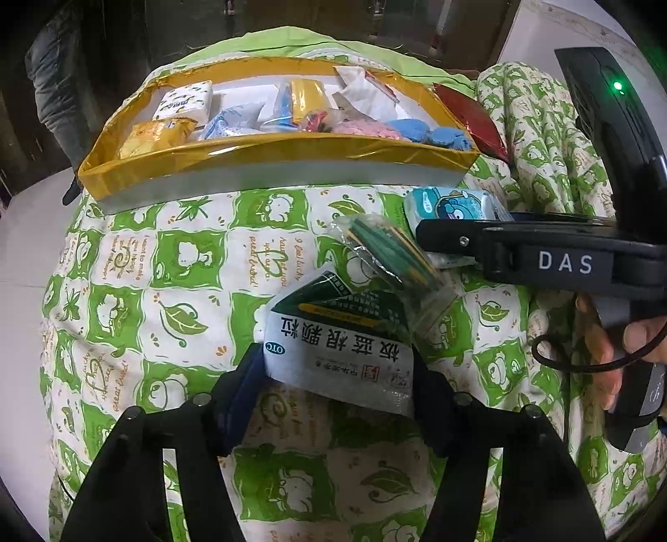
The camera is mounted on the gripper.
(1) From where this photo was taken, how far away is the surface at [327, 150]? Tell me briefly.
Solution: Roughly 13.8 centimetres from the viewpoint.
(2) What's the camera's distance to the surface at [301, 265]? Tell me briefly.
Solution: It's roughly 13.6 centimetres from the lens.
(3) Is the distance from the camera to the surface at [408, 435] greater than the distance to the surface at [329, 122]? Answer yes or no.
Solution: No.
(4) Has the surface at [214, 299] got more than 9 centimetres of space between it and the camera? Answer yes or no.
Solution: Yes.
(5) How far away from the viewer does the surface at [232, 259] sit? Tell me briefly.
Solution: I'd say 13.0 centimetres.
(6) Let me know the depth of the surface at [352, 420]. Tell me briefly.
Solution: The depth is 10.7 centimetres.
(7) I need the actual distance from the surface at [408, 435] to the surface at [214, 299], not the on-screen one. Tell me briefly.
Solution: I get 11.8 centimetres.
